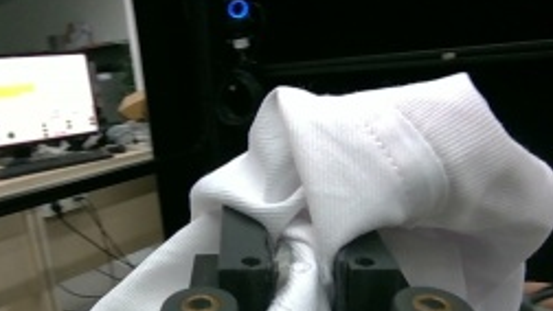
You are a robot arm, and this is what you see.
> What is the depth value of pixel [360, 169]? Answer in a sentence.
Its depth is about 9.0 cm.
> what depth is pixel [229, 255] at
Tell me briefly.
Around 8.0 cm.
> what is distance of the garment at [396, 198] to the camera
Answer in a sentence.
That's 9.0 cm.
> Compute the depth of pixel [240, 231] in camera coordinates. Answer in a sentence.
The depth is 8.8 cm.
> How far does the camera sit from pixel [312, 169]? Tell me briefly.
Looks like 9.0 cm.
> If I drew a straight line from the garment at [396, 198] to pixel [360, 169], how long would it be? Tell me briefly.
About 0.8 cm, straight-line.
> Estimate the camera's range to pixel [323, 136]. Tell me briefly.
9.2 cm from the camera.
